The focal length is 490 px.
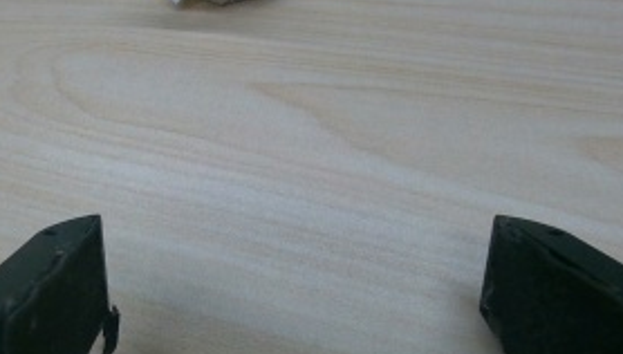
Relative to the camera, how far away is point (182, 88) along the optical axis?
147 millimetres

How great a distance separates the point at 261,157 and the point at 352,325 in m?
0.05

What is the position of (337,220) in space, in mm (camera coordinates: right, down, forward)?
(6, 11, 120)

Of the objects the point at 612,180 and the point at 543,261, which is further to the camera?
the point at 612,180

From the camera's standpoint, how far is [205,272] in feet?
0.37

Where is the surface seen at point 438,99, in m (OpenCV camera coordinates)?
(0.034, -0.021, 0.141)

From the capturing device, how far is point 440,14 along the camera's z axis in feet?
0.53

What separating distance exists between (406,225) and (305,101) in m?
0.05

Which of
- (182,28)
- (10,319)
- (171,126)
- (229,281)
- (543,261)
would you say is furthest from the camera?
(182,28)

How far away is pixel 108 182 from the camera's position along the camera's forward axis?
0.13 m

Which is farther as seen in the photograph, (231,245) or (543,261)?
(231,245)

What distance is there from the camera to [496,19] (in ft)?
0.52

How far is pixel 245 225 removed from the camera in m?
0.12

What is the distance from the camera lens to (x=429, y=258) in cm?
11.4

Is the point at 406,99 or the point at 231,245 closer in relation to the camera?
the point at 231,245

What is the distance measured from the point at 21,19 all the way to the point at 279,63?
0.328ft

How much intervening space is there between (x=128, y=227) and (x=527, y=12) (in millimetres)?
134

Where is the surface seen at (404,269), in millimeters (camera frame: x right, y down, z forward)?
(21, 21, 113)

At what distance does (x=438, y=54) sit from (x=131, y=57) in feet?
0.31

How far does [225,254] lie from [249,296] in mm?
13

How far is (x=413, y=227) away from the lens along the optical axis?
119 millimetres

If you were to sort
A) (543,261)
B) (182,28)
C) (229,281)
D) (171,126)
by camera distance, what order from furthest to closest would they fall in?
(182,28) > (171,126) > (229,281) > (543,261)

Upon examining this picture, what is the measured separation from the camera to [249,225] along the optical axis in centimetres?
12.0
